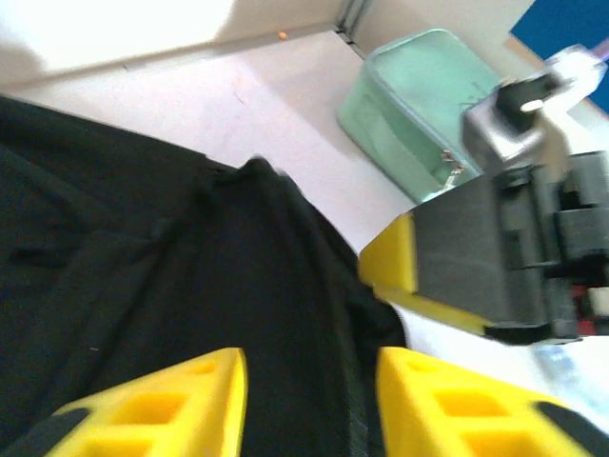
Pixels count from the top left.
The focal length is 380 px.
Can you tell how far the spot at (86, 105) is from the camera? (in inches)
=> 15.0 in or so.
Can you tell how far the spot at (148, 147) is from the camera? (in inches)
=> 11.7 in or so.
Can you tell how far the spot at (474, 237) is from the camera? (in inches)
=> 5.6 in or so.
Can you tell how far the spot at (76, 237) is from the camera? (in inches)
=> 9.7 in or so.
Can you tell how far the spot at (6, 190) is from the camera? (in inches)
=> 9.3 in or so.
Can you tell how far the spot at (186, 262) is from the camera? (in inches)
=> 10.9 in or so.
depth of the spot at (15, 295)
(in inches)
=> 8.8 in, roughly.
